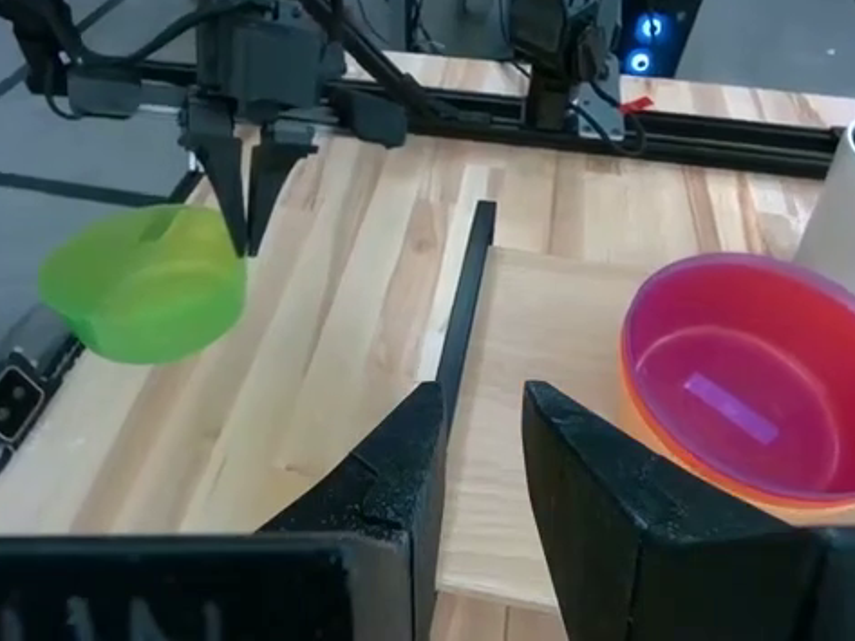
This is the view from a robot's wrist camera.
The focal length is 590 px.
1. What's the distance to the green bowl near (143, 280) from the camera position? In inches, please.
13.9 inches.
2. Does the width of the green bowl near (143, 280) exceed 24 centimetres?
No.
